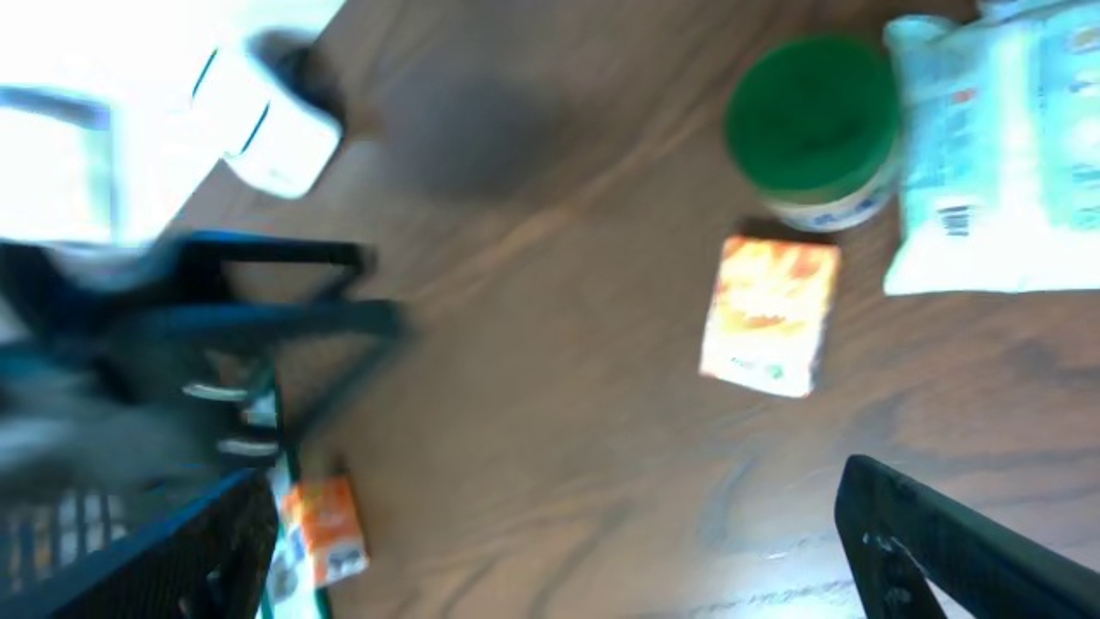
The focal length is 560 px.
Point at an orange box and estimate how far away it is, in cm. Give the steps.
Position in the image: (777, 274)
Opposite edges: (752, 387), (785, 241)
Span in the image = sqrt((785 - 752)^2 + (387 - 241)^2) = 150 px
Physical span ≈ 7.4 cm
Distance from the camera = focal length * physical span / span in the image = 560 * 7.4 / 150 = 27.6 cm
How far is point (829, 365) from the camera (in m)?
0.284
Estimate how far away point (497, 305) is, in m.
0.408
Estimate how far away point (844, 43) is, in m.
0.216
